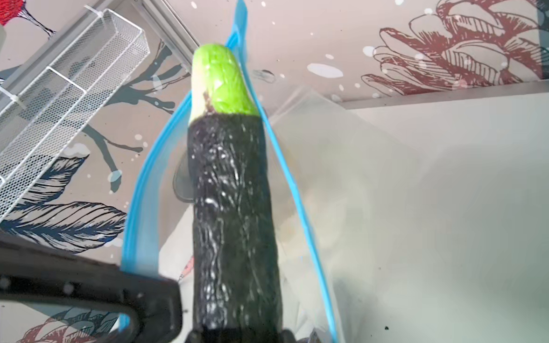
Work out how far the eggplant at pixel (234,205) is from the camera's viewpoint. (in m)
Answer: Maybe 0.095 metres.
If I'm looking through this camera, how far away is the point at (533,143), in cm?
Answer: I'd say 35.4 centimetres.
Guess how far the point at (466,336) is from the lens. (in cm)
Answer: The point at (466,336) sits about 28.5 centimetres away.
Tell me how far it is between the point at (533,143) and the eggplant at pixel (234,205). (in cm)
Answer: Roughly 37.9 centimetres.
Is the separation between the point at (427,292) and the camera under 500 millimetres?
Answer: yes
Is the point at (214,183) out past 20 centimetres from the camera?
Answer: no
